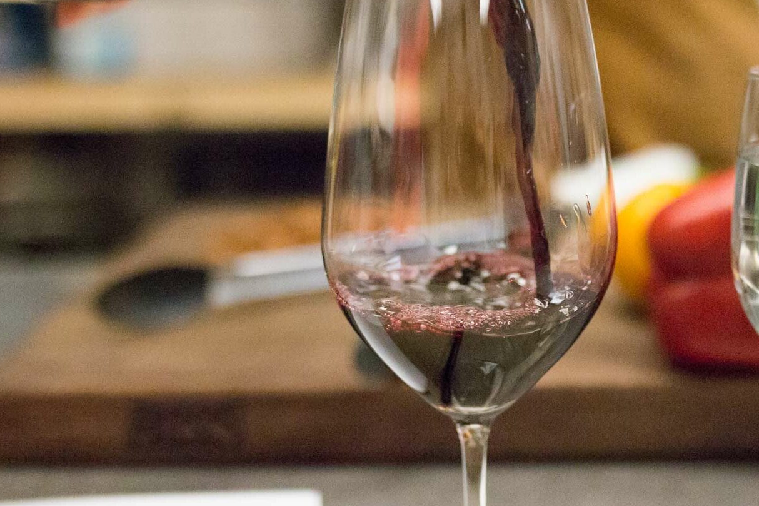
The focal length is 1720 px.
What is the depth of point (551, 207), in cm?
53.1
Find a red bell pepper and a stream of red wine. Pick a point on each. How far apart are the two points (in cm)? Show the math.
Red bell pepper: pixel (695, 231), depth: about 69.3 cm
Stream of red wine: pixel (512, 42), depth: about 52.3 cm
Offset across the image: about 11.5 cm
Depth offset = 69.3 - 52.3 = 17.0 cm
Straight-line distance = sqrt(offset across the image^2 + depth offset^2) = sqrt(11.5^2 + 17.0^2) = 20.5 cm
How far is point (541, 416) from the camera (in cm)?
67.0
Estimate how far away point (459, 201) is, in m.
0.530
